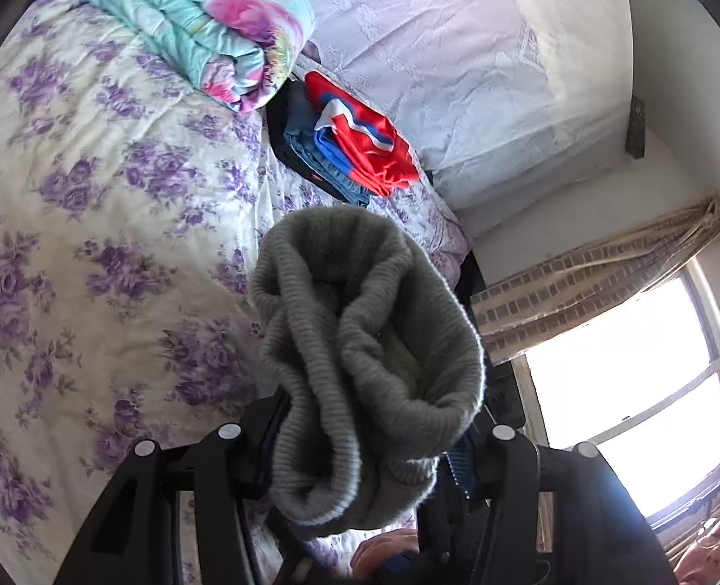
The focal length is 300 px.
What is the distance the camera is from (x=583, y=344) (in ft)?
3.497

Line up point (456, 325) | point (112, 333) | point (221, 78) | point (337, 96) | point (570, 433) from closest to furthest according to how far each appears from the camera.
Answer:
point (456, 325), point (112, 333), point (221, 78), point (337, 96), point (570, 433)

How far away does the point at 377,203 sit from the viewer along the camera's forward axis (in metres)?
0.733

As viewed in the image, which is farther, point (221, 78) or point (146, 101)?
point (221, 78)

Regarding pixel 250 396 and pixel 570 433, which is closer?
pixel 250 396

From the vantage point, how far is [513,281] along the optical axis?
99.9 cm

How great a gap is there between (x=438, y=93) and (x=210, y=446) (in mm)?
873

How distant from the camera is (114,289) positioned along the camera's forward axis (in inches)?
5.39

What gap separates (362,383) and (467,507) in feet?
0.380

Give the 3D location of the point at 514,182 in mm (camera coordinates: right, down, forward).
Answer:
(592, -428, 988)

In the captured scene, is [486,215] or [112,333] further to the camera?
[486,215]

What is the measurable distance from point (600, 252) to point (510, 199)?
43.6 cm

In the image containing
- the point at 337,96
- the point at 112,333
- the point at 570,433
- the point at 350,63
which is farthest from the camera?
the point at 570,433

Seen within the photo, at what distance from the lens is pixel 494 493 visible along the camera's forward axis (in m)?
0.058

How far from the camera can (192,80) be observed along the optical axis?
236mm

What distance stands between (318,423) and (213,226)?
203 millimetres

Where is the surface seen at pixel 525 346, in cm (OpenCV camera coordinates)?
(62.9, 20.2, 100.2)

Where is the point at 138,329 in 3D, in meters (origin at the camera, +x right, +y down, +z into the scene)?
(-0.134, 0.021, 0.144)

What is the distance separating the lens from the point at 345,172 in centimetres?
45.3

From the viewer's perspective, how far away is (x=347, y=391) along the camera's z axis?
8.2cm

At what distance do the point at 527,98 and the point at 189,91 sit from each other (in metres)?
0.911

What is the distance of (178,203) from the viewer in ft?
0.648

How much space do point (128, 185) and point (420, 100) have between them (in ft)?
2.502
